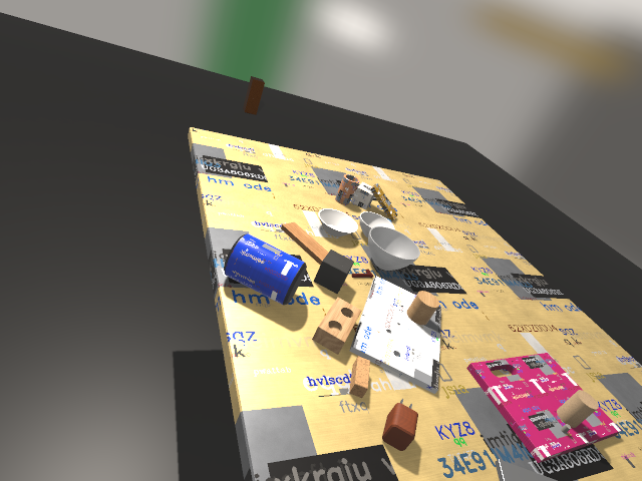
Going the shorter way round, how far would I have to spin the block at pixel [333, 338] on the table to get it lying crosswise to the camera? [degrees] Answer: 67°
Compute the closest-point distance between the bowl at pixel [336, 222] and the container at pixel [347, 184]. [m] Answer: 0.102 m
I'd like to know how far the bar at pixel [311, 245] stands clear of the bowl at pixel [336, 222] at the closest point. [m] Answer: 0.046 m
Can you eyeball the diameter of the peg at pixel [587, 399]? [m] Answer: 0.032 m
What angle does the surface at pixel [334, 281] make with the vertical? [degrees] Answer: 0°
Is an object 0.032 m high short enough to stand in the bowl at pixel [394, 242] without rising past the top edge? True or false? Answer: true
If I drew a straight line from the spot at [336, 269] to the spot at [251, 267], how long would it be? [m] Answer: 0.156 m
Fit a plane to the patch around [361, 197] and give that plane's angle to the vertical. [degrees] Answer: 0°
